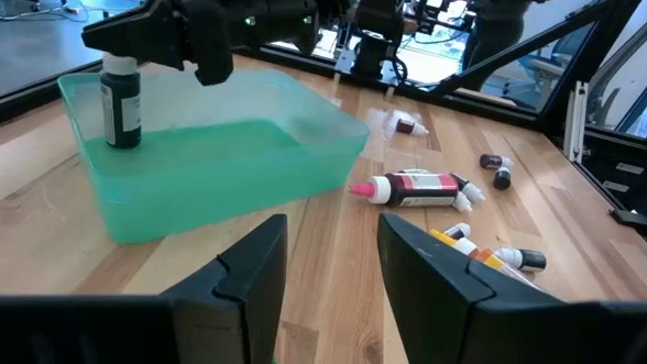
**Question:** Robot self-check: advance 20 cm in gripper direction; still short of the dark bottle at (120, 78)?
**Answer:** Yes.

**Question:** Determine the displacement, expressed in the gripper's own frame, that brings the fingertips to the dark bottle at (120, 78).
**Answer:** Left: 18.0 cm / up: 2.2 cm / forward: 24.0 cm.

